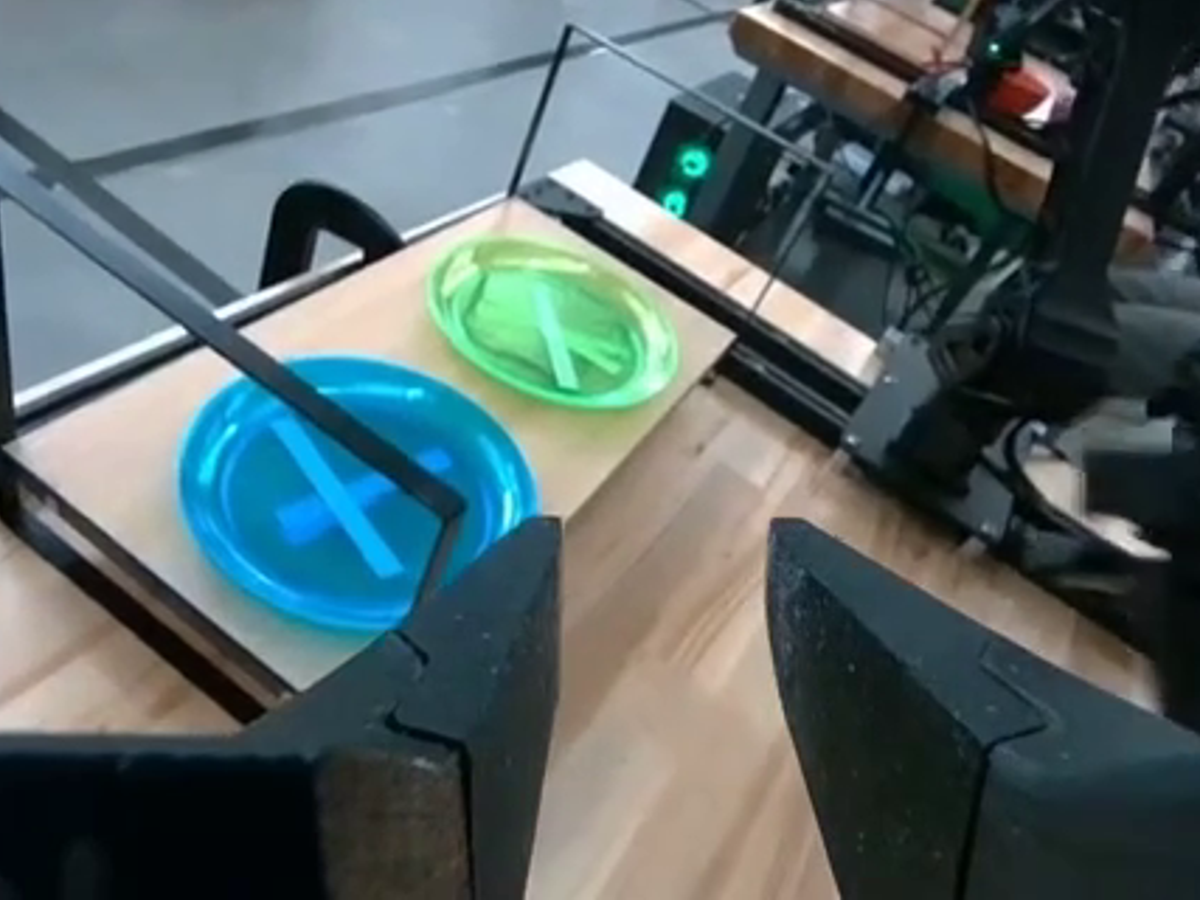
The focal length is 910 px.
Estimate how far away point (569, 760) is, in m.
0.41
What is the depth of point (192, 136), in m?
2.23
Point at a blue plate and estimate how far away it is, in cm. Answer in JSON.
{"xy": [316, 535], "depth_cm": 39.0}
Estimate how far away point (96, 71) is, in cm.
230.4
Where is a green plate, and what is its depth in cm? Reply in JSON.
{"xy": [540, 313], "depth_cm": 56.9}
